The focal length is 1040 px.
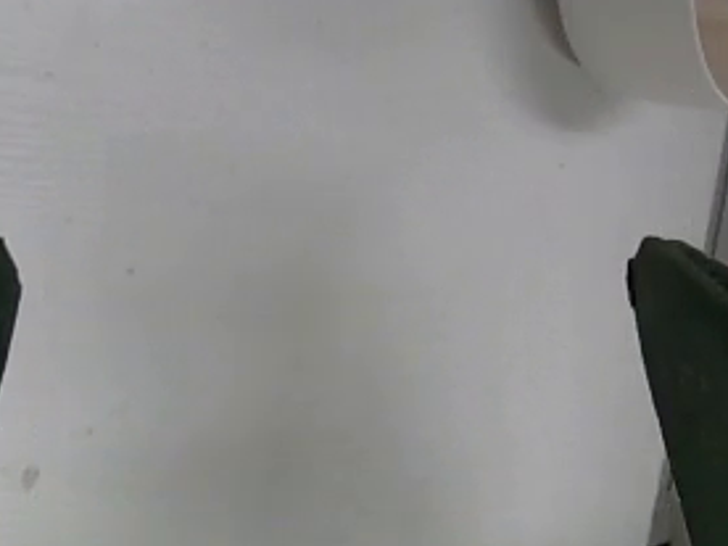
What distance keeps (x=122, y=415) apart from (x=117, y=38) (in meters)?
0.147

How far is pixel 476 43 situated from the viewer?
0.504 meters

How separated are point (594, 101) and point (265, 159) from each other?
23.6cm

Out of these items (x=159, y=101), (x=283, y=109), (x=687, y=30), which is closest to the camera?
(x=159, y=101)

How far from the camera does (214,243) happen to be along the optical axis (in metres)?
0.424

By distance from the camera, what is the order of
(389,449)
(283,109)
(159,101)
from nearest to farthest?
1. (159,101)
2. (283,109)
3. (389,449)

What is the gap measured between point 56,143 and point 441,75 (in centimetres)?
20.1

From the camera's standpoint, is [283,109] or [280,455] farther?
[280,455]

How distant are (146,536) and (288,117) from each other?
0.182 metres

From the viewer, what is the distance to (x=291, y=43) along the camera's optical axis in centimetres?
42.7

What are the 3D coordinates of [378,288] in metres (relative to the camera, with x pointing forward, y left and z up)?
(0.496, -0.007, -0.007)

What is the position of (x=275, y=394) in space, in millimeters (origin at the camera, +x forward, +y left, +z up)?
(467, 39, -53)

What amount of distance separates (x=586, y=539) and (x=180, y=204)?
0.398 metres

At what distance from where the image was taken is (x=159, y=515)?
0.438 meters

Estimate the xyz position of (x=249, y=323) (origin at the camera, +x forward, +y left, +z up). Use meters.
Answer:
(0.446, 0.049, -0.020)

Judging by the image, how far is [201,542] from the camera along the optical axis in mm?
458

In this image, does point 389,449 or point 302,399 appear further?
point 389,449

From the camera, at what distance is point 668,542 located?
78.4 centimetres

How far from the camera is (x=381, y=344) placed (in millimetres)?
506

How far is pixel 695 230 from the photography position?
696 millimetres

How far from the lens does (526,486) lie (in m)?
0.619

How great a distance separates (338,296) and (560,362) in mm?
191

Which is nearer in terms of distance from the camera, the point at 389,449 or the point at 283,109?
the point at 283,109
